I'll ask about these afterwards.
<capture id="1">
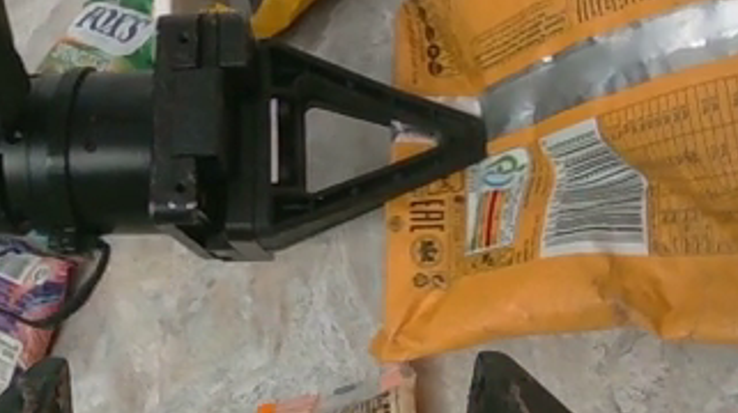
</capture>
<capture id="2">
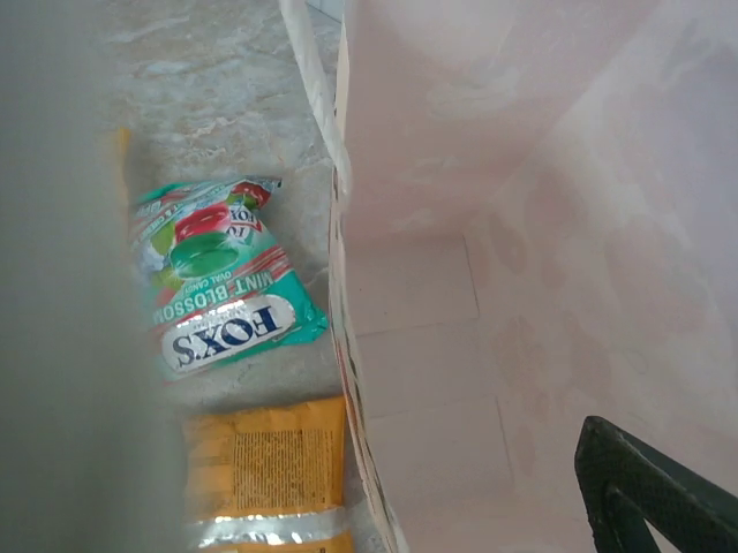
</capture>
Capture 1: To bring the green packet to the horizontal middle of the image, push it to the right.
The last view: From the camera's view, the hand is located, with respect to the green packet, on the right.
